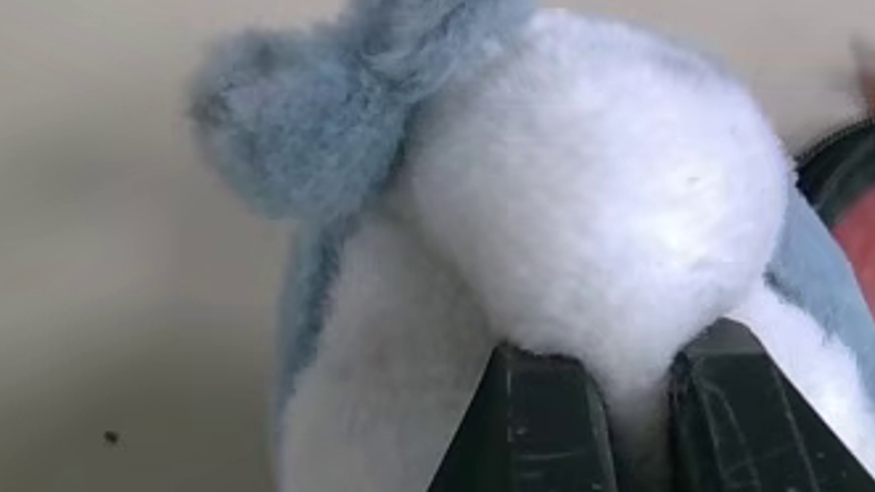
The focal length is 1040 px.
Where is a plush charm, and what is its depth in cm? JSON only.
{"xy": [493, 167], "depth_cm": 8.9}
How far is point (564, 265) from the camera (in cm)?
8.3
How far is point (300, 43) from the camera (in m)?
0.10
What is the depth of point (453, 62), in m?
0.09
